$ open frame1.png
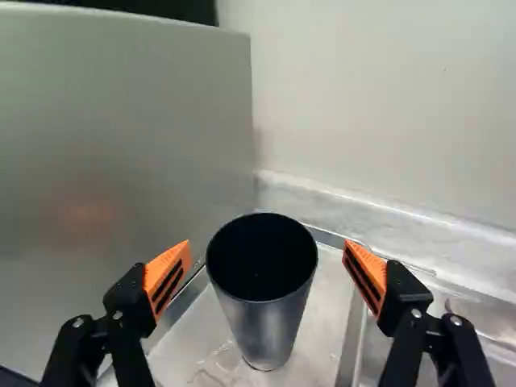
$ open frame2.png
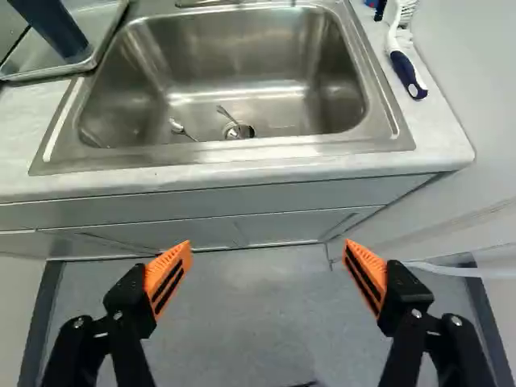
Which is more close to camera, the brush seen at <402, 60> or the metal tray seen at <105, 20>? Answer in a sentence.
That would be the brush.

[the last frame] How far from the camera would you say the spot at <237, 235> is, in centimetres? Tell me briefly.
About 74.2 centimetres from the camera.

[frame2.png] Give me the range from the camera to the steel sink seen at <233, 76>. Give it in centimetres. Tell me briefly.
61.9 centimetres.

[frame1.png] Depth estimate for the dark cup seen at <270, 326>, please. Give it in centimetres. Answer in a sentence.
It's roughly 13.7 centimetres from the lens.

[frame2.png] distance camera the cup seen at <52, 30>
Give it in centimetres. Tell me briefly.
36.8 centimetres, roughly.

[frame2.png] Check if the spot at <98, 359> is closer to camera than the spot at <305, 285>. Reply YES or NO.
YES.

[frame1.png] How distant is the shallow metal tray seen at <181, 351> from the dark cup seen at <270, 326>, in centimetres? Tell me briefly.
17.3 centimetres or so.

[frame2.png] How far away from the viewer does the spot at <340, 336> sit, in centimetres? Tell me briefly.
96.7 centimetres.

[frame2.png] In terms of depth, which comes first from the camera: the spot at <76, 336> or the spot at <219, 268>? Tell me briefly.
The spot at <76, 336>, it seems.

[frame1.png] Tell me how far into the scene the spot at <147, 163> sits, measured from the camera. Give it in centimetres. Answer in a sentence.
The camera is 17.8 centimetres from the spot at <147, 163>.

